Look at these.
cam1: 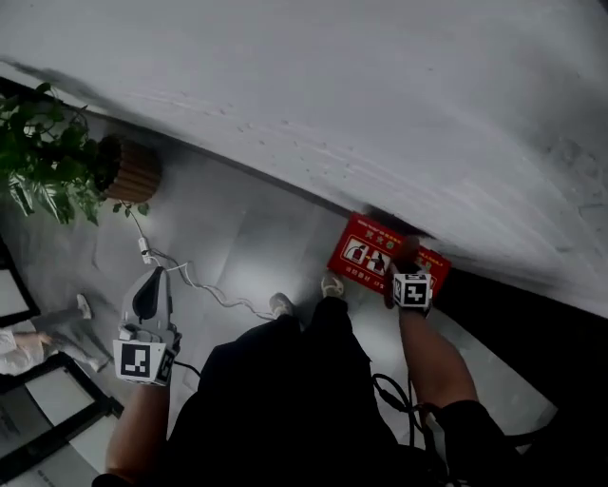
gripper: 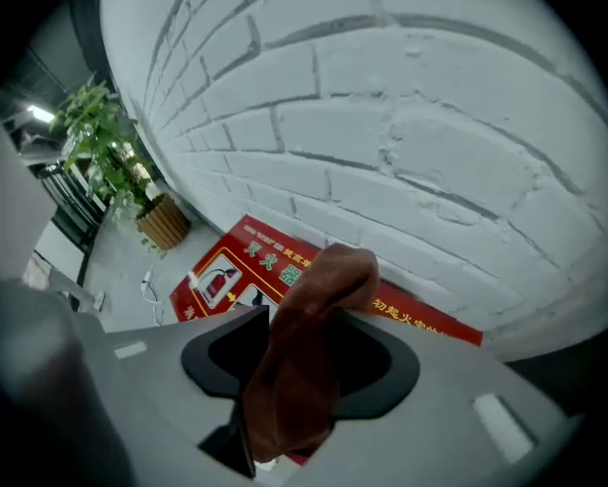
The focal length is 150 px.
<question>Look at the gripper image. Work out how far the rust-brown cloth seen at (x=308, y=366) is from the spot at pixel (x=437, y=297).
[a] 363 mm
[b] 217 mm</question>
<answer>b</answer>
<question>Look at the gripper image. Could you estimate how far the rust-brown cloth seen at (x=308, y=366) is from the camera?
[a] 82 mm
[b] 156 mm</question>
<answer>a</answer>
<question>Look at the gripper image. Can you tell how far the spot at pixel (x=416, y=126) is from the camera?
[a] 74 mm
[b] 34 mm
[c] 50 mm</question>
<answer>a</answer>
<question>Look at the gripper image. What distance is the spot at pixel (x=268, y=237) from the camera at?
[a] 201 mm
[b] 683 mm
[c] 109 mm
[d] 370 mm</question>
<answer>a</answer>
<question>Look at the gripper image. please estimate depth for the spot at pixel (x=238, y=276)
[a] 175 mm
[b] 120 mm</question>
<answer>a</answer>
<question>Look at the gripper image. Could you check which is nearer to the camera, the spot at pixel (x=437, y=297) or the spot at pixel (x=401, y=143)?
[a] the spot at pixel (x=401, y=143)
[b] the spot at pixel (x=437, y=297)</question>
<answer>a</answer>
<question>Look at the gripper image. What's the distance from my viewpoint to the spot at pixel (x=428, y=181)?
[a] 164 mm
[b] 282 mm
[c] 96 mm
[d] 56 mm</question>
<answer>c</answer>
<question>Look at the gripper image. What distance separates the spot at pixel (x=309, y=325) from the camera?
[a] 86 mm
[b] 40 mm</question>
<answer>a</answer>
